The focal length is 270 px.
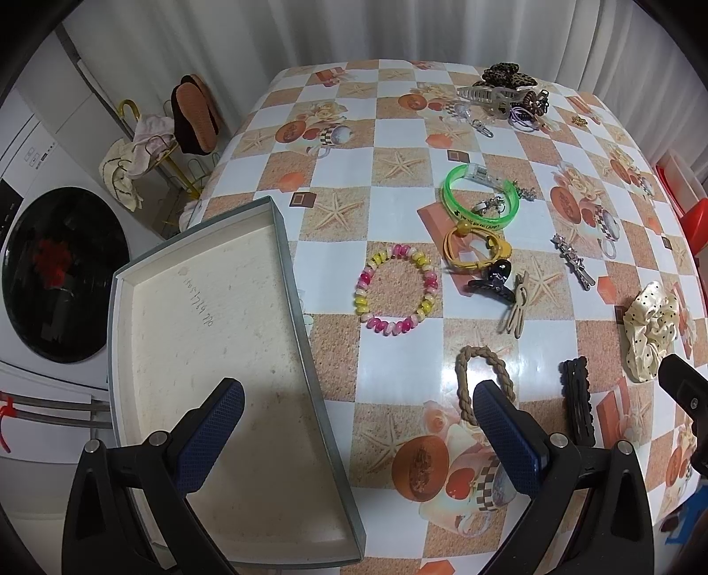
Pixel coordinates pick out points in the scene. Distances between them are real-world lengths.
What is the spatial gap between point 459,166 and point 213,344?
299 mm

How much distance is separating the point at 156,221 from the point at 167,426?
119.8 centimetres

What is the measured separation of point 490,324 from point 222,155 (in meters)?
0.39

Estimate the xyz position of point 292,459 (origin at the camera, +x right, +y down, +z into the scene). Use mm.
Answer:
(-48, 117, 176)

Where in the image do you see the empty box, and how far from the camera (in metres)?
(213, 354), 0.207 metres

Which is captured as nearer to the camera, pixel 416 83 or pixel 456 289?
pixel 456 289

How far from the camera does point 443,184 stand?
0.25 metres

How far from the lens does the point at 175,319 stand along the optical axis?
0.22 m

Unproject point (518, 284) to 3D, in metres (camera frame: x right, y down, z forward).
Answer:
(0.137, -0.015, 0.203)

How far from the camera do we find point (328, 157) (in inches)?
10.95

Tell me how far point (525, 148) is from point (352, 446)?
0.38 meters

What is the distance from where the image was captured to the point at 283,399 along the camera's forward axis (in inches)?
7.54

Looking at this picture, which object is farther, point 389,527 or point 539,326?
point 539,326

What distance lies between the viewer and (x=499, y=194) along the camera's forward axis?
9.36 inches

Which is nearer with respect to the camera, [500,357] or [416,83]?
[500,357]

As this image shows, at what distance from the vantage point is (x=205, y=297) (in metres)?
0.23

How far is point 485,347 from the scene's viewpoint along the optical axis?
0.19 m

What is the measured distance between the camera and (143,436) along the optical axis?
184mm
